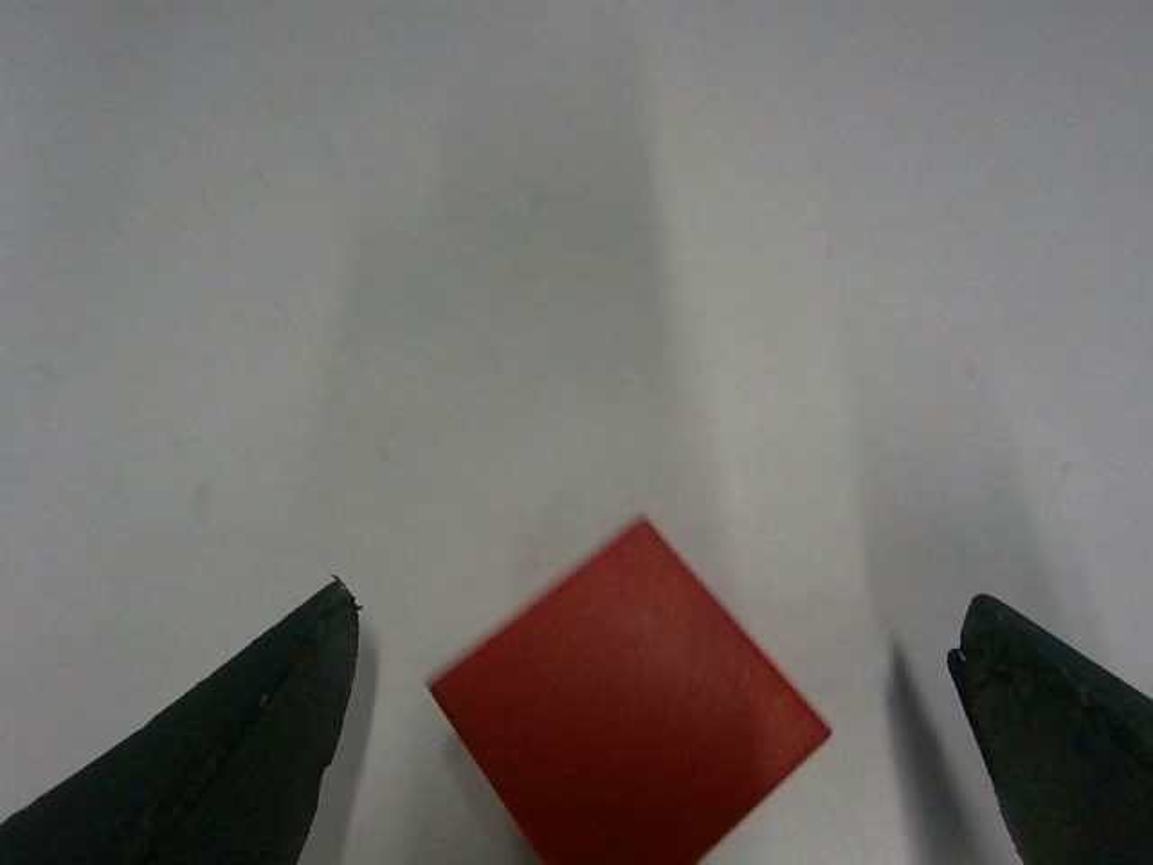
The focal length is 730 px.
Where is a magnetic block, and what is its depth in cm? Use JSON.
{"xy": [631, 712], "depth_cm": 8.5}
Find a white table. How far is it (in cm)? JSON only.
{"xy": [363, 271], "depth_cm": 14.2}
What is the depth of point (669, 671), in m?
0.09
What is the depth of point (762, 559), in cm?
12.1
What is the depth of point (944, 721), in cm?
11.1
